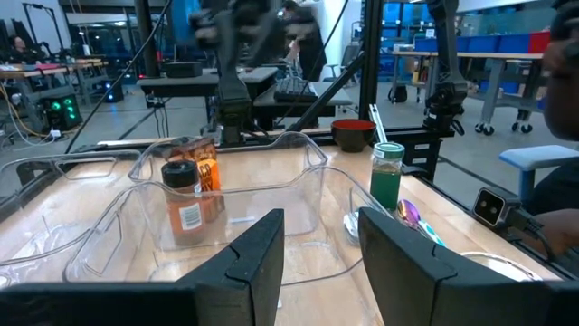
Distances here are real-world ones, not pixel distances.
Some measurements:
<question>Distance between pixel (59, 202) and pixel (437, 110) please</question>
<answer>Straight line: 923 mm.</answer>
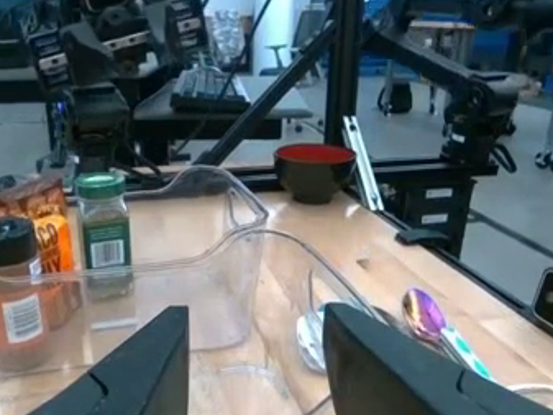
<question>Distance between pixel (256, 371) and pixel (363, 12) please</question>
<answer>Straight line: 556 mm.</answer>
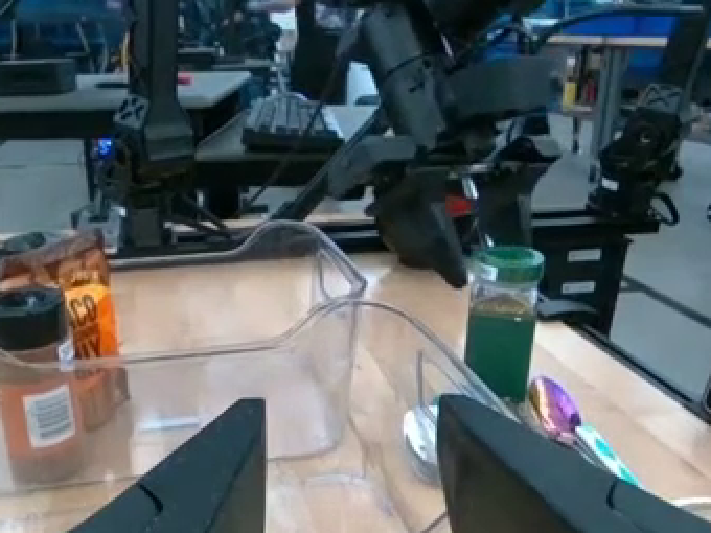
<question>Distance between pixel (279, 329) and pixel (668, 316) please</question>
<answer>Straight line: 2329 mm.</answer>
